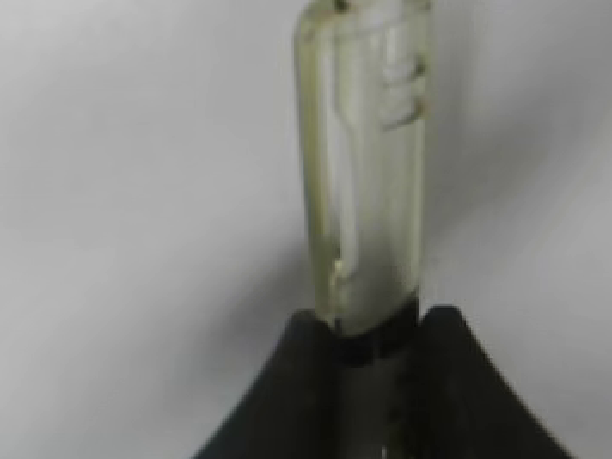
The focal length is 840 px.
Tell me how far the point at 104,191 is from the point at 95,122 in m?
0.011

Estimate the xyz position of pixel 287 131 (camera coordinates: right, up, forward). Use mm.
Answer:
(-3, 15, 127)

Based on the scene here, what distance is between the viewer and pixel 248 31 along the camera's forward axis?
0.120 meters

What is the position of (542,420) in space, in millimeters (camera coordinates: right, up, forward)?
(41, -33, 146)

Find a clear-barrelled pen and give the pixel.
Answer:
(375,160)

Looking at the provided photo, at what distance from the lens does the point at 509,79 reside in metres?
0.121

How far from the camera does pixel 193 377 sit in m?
0.146

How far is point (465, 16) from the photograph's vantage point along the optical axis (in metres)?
0.117

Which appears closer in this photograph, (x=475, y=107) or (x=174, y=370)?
(x=475, y=107)

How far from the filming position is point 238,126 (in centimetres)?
12.7

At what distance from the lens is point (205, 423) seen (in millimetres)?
150

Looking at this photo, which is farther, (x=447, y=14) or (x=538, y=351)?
(x=538, y=351)

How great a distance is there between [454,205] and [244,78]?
37 mm

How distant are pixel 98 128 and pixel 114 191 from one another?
0.010 meters

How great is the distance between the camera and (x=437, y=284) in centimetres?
13.6

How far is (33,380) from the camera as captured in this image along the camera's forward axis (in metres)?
0.148

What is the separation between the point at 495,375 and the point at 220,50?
0.060 metres

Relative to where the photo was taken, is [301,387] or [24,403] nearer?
[301,387]
